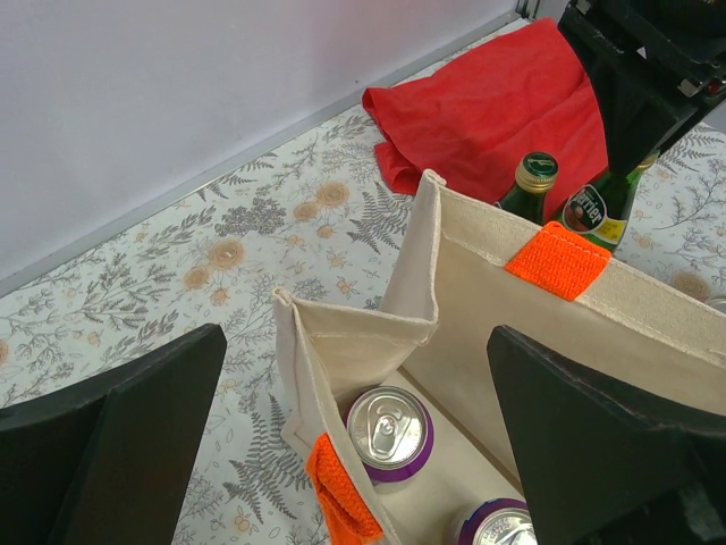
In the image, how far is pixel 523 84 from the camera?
61.0cm

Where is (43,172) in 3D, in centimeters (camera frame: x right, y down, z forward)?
(-33.2, -11.1, 45.0)

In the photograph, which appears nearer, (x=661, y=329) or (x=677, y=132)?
(x=661, y=329)

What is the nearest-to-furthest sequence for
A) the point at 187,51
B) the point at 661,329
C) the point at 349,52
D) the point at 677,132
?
1. the point at 661,329
2. the point at 677,132
3. the point at 187,51
4. the point at 349,52

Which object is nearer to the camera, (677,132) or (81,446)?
(81,446)

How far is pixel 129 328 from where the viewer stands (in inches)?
18.18

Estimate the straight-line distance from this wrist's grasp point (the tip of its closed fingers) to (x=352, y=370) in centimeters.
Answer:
11.4

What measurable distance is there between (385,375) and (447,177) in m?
0.31

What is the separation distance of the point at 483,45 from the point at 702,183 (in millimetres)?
353

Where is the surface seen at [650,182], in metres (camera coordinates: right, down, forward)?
(0.354, -0.121, 0.542)

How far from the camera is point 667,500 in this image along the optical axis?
0.208ft

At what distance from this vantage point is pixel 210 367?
0.447 feet

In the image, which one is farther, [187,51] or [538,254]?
[187,51]

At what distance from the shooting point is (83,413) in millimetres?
76

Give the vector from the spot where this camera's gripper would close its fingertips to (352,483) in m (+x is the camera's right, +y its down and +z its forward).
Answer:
(-0.001, 0.051, 0.001)

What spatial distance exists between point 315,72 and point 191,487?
0.51 metres

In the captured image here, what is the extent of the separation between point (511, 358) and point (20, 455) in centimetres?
11.3

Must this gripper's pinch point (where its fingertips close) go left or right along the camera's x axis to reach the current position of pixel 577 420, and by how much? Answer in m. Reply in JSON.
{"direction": "right", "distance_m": 0.047}

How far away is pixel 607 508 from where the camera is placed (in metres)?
0.08

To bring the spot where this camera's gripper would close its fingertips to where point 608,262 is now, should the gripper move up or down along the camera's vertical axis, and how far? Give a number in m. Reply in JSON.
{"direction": "up", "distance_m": 0.027}

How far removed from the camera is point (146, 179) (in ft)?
1.74

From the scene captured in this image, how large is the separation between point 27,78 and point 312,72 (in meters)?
0.32

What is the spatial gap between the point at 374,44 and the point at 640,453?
2.144 feet

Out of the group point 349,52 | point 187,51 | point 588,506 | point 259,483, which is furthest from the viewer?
point 349,52

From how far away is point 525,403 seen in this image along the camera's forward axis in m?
0.12

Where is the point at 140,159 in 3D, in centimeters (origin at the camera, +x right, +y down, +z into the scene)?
(-26.2, -13.9, 50.9)

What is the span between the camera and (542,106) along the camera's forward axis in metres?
0.60
